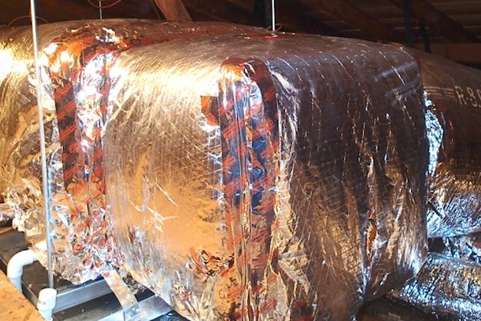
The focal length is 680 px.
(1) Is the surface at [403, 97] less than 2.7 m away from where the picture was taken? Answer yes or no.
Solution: yes
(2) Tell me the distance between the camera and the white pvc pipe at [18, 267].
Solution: 1.56 m
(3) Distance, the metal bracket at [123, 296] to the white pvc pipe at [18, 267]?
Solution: 0.30 m
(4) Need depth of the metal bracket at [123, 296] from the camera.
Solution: 1.44 m
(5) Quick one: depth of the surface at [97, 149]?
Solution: 1.35 m
